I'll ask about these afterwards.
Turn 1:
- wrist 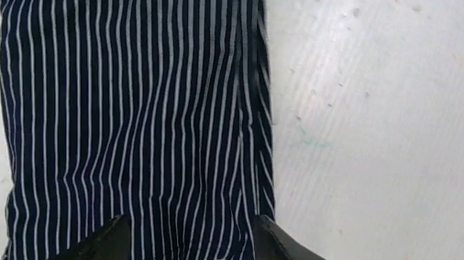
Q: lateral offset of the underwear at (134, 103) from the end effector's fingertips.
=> That's 39 millimetres to the left.
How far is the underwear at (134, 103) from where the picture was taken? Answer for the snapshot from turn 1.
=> That's 221 millimetres.
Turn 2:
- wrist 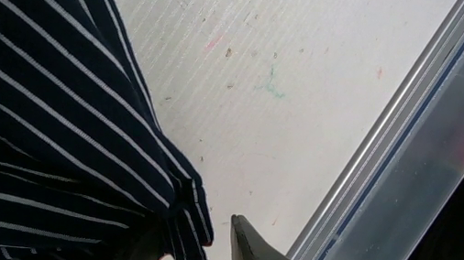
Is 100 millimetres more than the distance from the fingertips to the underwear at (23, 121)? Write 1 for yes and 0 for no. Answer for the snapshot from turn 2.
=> 1
